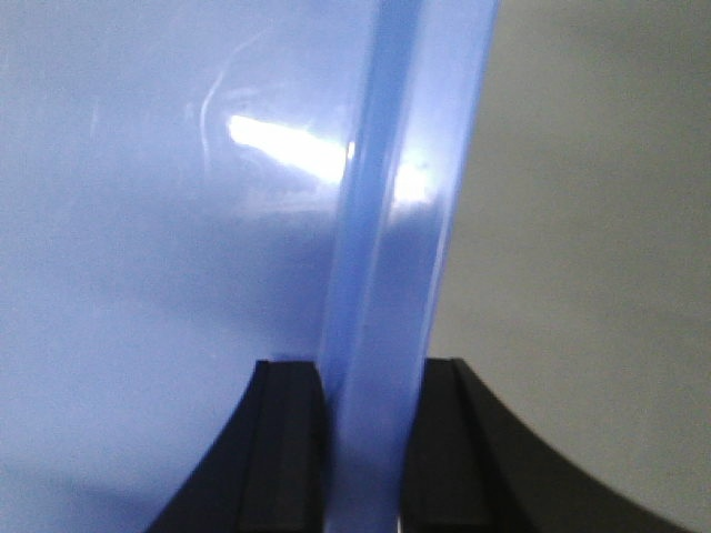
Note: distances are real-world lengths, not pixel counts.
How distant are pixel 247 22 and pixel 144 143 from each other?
3.9 centimetres

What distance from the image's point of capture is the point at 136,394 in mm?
148

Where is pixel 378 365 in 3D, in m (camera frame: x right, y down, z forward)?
(0.004, 0.020, 0.095)

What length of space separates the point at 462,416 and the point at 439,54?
0.061m

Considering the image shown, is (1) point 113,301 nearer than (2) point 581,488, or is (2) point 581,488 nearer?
(2) point 581,488

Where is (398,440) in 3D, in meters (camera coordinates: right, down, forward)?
(0.007, 0.031, 0.090)

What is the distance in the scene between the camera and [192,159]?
0.138m

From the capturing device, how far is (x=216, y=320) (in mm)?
144

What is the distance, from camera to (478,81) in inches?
3.78

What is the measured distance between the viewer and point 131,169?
5.49 inches

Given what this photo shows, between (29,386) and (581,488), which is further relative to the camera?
(29,386)

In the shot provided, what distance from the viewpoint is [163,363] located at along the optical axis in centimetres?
14.6

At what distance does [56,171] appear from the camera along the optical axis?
0.141 metres

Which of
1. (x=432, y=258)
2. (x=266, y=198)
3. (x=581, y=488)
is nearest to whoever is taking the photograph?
(x=581, y=488)

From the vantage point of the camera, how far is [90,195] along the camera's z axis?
0.141 m

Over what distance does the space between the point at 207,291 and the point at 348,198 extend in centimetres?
4.4

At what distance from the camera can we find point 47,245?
5.65 inches

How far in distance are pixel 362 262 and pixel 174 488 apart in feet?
0.284

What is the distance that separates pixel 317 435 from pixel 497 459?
0.101 feet

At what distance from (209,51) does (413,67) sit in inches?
2.43

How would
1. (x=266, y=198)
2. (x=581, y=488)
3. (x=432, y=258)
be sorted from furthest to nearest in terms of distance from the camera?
(x=266, y=198) > (x=432, y=258) > (x=581, y=488)

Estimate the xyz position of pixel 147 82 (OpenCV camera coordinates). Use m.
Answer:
(-0.051, -0.041, 0.137)

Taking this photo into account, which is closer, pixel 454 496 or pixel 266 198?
pixel 454 496
